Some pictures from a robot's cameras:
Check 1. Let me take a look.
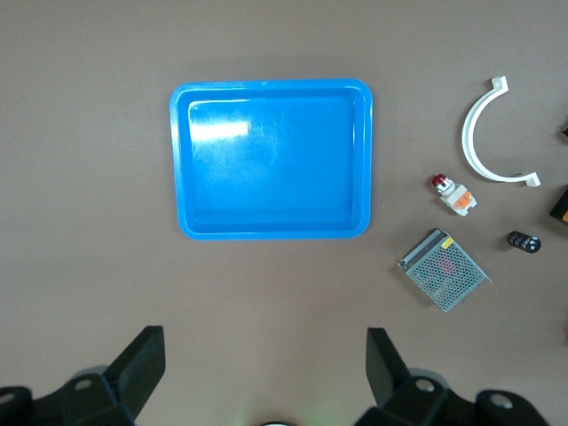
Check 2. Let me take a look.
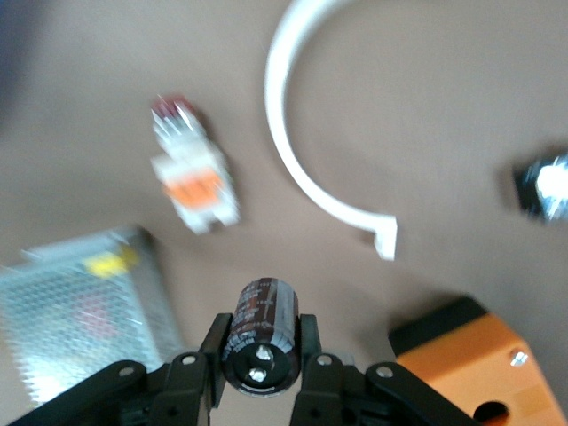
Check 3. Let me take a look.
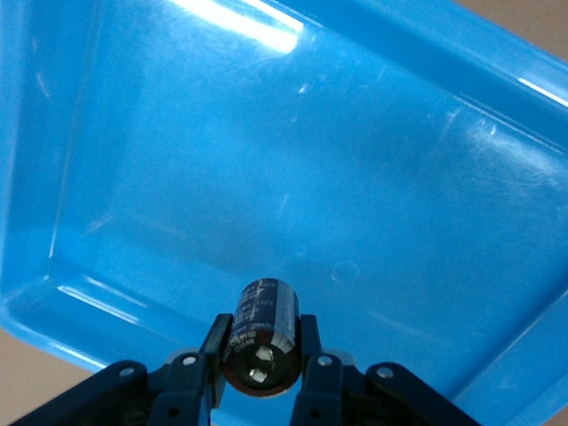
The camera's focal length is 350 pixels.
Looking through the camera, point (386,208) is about 18.7 centimeters away.
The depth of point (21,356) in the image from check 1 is 68.2 centimeters.
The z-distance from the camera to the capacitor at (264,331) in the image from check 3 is 12.3 centimeters.
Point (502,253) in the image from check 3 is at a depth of 19.0 centimeters.
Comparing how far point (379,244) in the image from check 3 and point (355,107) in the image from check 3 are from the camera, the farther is point (379,244) in the image from check 3.
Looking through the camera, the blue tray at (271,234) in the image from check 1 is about 60.6 centimeters away.
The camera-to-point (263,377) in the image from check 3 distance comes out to 12.6 centimeters.
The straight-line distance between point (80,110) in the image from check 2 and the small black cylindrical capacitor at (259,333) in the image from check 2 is 21.4 centimeters.
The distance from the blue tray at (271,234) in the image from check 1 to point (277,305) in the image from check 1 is 14.8 centimeters.
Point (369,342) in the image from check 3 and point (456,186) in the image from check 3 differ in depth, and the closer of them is point (456,186) in the image from check 3.
